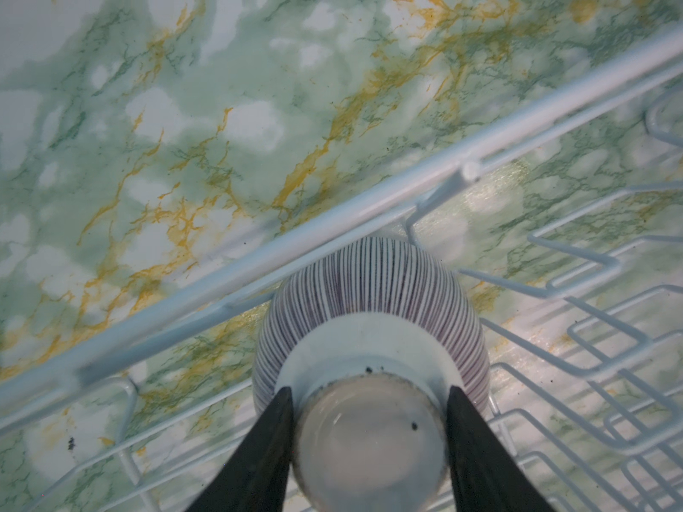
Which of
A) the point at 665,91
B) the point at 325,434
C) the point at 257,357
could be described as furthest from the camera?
the point at 665,91

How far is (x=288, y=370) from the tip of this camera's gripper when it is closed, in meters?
0.028

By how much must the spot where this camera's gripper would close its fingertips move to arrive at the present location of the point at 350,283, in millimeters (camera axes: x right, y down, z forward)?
(-5, -36, 7)

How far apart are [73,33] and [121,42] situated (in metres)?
0.026

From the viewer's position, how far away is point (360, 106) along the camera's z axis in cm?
15.7

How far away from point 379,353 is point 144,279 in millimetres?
158

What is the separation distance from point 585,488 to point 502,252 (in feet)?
0.505

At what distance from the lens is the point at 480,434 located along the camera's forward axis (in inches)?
2.87

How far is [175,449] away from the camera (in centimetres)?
19.7

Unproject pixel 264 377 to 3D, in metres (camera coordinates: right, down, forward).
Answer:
(-0.028, 0.042, 0.114)

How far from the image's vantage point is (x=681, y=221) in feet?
0.488

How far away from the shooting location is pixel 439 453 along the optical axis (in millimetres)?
89

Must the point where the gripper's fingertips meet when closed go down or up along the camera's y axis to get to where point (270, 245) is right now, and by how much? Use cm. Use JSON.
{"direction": "up", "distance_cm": 4.7}

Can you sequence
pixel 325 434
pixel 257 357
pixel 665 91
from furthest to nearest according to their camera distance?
pixel 665 91 → pixel 257 357 → pixel 325 434

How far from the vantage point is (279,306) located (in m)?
0.113

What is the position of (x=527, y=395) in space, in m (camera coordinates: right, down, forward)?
(0.115, 0.080, 0.172)

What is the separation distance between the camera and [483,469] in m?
0.066

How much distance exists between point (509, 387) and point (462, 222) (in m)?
0.100

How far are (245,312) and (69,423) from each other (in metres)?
0.127

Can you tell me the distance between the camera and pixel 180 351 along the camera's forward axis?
0.187 m

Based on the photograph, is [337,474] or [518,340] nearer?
[337,474]

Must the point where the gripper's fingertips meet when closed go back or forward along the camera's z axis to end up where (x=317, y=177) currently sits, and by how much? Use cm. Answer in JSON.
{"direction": "forward", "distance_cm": 6.8}

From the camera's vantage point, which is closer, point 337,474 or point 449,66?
point 337,474

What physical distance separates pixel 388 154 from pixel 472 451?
0.133 meters

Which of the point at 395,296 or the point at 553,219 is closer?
the point at 395,296

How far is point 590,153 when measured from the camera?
0.487ft

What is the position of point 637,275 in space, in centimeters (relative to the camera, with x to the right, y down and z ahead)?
(17.6, 1.1, 15.5)
